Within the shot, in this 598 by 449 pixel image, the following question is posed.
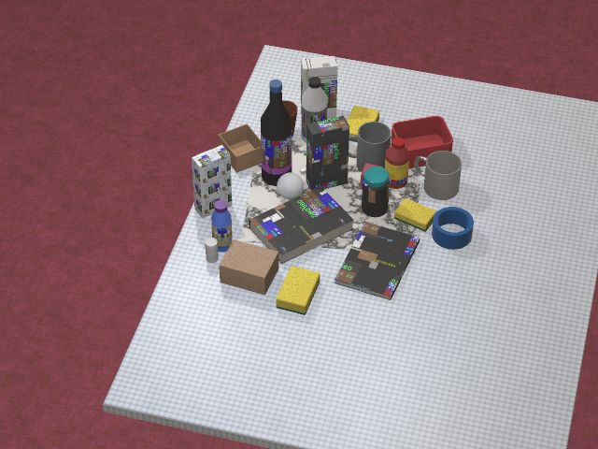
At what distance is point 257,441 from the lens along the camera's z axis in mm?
3239

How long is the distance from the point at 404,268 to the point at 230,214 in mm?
428

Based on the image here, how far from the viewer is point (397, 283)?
3.526 metres

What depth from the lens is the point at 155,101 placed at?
5242 millimetres

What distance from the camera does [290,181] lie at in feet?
12.108

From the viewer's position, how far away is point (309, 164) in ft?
12.155

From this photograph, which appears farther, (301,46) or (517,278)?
(301,46)

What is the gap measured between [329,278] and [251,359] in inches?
11.95

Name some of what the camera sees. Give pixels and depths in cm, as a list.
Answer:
- cylinder (211, 250): 355.6 cm

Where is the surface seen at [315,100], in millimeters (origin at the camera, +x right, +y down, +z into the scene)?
(41, -309, 3780)

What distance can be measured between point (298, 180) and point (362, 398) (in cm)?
64.2

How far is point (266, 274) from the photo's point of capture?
11.417 ft

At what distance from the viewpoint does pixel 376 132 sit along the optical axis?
3.800 m

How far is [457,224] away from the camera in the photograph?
367.6cm

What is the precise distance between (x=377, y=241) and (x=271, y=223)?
25.7 centimetres

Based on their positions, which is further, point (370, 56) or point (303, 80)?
point (370, 56)

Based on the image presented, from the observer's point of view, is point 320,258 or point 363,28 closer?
point 320,258

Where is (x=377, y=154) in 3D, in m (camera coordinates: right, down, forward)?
(0.193, -0.172, 3.748)
